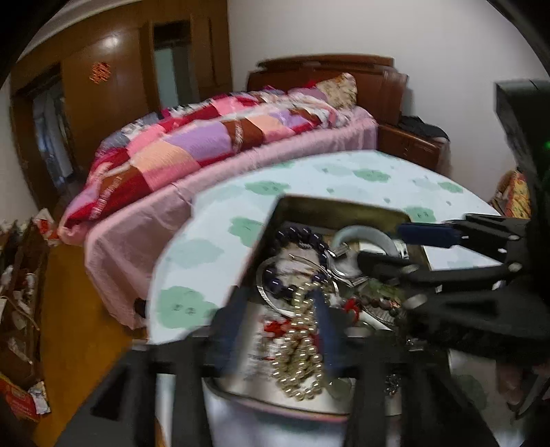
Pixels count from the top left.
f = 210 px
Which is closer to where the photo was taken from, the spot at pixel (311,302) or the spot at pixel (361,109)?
spot at pixel (311,302)

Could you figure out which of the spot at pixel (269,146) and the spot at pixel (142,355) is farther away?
spot at pixel (269,146)

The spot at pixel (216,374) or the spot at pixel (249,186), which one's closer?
spot at pixel (216,374)

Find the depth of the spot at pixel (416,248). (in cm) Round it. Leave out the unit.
17

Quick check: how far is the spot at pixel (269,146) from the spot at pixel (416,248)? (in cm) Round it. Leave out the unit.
87

